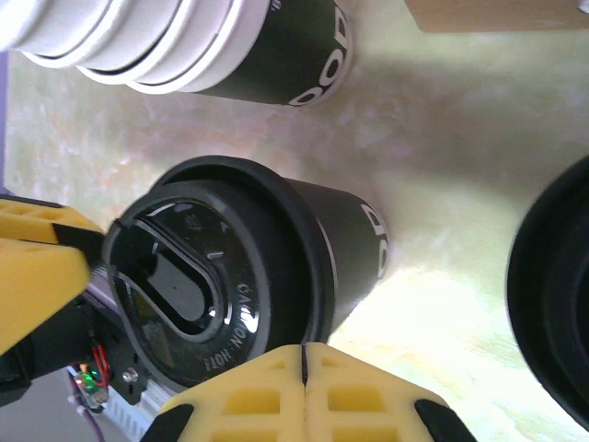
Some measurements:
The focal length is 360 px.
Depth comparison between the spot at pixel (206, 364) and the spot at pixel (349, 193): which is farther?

The spot at pixel (349, 193)

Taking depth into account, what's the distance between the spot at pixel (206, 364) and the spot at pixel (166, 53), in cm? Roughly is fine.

10 cm

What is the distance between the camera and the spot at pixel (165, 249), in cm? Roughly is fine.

12 cm

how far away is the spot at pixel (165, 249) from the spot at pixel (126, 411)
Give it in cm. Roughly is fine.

33 cm

